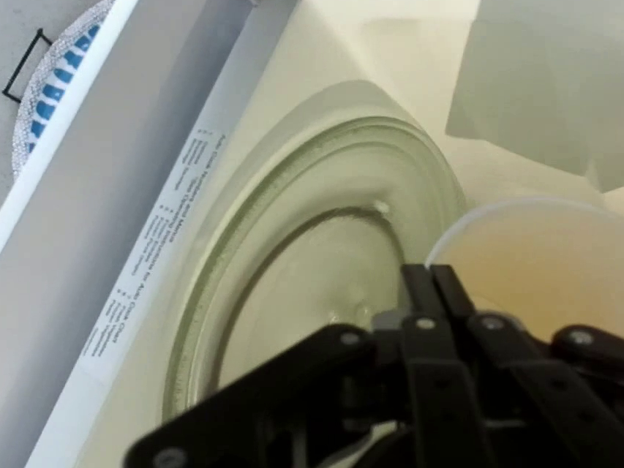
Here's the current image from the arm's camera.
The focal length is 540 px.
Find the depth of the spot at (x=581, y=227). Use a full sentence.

The spot at (x=581, y=227) has a depth from the camera of 0.186 m.

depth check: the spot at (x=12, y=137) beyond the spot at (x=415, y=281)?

yes

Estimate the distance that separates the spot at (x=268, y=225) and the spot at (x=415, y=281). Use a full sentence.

The estimated distance from the spot at (x=415, y=281) to the spot at (x=268, y=225) is 0.131 m.

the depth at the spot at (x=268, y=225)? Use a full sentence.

From the lens, the spot at (x=268, y=225) is about 0.270 m away.

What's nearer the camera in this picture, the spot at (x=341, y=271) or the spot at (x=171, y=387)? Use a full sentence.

Looking at the spot at (x=341, y=271) and the spot at (x=171, y=387), what sits nearer the lens is the spot at (x=171, y=387).

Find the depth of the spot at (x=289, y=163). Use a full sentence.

The camera's distance to the spot at (x=289, y=163) comes out to 0.265 m.

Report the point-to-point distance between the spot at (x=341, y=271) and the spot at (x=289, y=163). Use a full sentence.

The estimated distance from the spot at (x=289, y=163) to the spot at (x=341, y=271) is 0.093 m.

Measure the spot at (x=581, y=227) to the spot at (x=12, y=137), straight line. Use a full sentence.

Measured in 3D, the distance from the spot at (x=581, y=227) to the spot at (x=12, y=137) is 0.716 m.

